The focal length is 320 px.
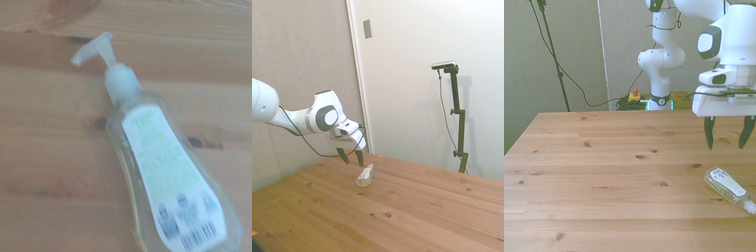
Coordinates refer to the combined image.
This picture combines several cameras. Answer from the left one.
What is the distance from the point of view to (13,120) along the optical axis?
0.27 m

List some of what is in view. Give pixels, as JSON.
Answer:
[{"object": "sanitizer", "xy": [168, 183]}]

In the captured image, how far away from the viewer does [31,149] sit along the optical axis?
10.42 inches

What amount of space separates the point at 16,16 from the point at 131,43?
10.9 centimetres

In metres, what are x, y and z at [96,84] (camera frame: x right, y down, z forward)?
(-0.026, -0.037, 0.284)

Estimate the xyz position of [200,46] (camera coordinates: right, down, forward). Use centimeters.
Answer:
(7.1, -7.7, 30.5)

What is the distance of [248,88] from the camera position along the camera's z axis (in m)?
0.29

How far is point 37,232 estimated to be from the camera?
0.808 feet

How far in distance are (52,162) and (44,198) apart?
0.094 feet

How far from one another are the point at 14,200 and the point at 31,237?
0.03 m

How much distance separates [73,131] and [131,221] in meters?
0.09

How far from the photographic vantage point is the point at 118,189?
0.26 meters

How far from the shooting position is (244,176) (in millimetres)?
261

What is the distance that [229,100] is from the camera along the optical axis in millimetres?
285

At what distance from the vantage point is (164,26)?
1.022 ft
